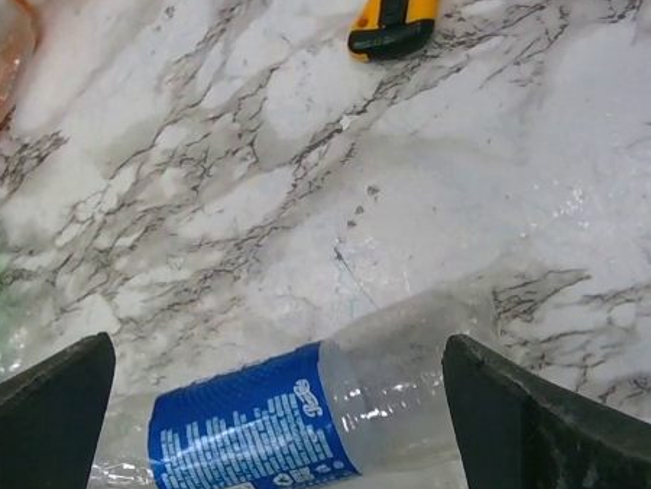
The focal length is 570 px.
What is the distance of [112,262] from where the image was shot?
13.23 inches

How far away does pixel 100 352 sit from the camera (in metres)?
0.138

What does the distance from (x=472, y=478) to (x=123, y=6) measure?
13.17 inches

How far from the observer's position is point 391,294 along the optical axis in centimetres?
27.0

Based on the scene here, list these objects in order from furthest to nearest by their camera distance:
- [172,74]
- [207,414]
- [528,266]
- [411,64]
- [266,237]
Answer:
[172,74], [266,237], [411,64], [528,266], [207,414]

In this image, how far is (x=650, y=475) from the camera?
0.202 ft

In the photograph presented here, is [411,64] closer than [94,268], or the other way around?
[411,64]

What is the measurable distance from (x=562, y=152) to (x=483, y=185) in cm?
3.4

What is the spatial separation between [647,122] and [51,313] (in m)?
0.340

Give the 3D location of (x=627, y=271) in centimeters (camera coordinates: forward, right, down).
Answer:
(23.3, 12.2, 1.1)

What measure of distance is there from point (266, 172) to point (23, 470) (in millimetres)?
218

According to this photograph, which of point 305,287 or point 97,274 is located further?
point 97,274

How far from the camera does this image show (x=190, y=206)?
0.317 m

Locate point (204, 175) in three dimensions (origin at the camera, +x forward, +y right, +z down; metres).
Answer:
(0.315, -0.067, -0.038)

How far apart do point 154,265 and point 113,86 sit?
4.52 inches

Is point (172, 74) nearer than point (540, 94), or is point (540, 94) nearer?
point (540, 94)

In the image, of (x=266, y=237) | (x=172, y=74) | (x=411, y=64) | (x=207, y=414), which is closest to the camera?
(x=207, y=414)

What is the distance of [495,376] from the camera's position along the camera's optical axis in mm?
111

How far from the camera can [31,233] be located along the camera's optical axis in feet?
1.194

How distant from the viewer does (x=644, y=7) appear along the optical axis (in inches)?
9.41

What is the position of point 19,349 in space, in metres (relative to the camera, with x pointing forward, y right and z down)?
(0.361, -0.203, 0.069)

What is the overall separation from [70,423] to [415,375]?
171 mm

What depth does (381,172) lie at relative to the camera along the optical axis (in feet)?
0.906
